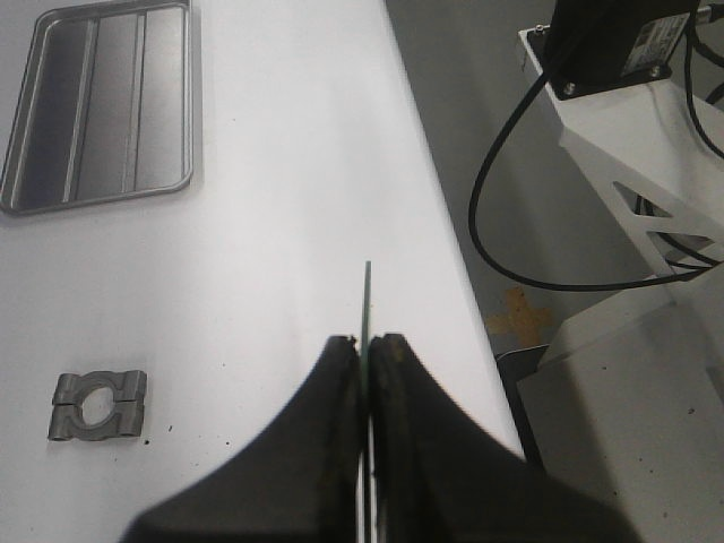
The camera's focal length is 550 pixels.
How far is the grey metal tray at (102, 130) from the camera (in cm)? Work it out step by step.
True size ≈ 14.8 cm
Opposite edges: (18, 106), (190, 106)
Apparent size = 190 - 18 = 172 px
Depth = focal length · true size / apparent size = 550 · 14.8 / 172 = 47.3 cm
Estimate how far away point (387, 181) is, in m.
0.423
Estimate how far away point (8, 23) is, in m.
0.551
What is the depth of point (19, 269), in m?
0.401
